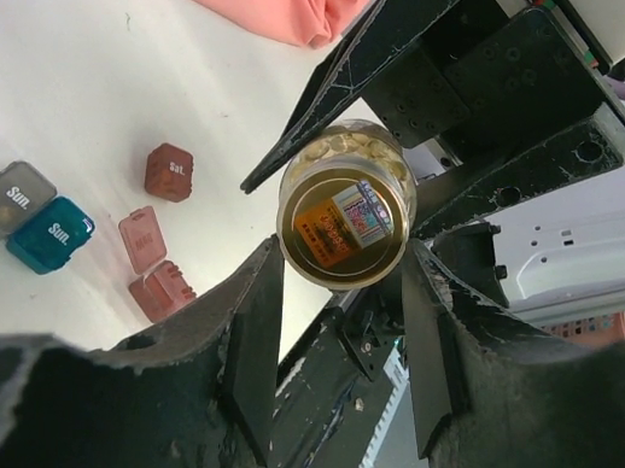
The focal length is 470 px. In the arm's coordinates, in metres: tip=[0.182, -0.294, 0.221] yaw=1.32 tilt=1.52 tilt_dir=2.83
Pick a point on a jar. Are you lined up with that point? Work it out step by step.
Jar: pixel (349, 188)
Spot straight below the gripper: (45, 362)
Offset right in the picture ≈ -0.016 m, after correcting for the viewing angle (in raw pixels, the point is right of the landing spot)
Offset up in the picture ≈ 0.007 m
Picture right, in the arm's axes = (cos(yaw), sin(yaw)) = (cos(1.32), sin(1.32)) = (0.248, 0.969)
Picture up, in the arm's axes = (-sin(yaw), cos(yaw)) = (-0.969, 0.248)
Move = offset right × picture right + offset up × picture up = -0.016 × (0.248, 0.969) + 0.007 × (-0.969, 0.248) = (-0.011, -0.014) m
Goal = tip + move = (0.182, -0.294) + (-0.011, -0.014) = (0.171, -0.308) m
Distance to move = √((-0.011)² + (-0.014)²) = 0.018 m
Lined up (within 0.02 m)? 0.018 < 0.02, so yes
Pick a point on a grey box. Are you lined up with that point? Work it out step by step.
Grey box: pixel (17, 193)
Spot straight below the gripper: (45, 362)
Offset right in the picture ≈ -0.051 m
Offset up in the picture ≈ 0.075 m
Picture right, in the arm's axes = (cos(yaw), sin(yaw)) = (cos(1.32), sin(1.32)) = (0.248, 0.969)
Picture up, in the arm's axes = (-sin(yaw), cos(yaw)) = (-0.969, 0.248)
Move = offset right × picture right + offset up × picture up = -0.051 × (0.248, 0.969) + 0.075 × (-0.969, 0.248) = (-0.085, -0.031) m
Goal = tip + move = (0.182, -0.294) + (-0.085, -0.031) = (0.097, -0.325) m
Distance to move = √((-0.085)² + (-0.031)²) = 0.090 m
Lined up (within 0.02 m)? 0.090 ≥ 0.02, so no
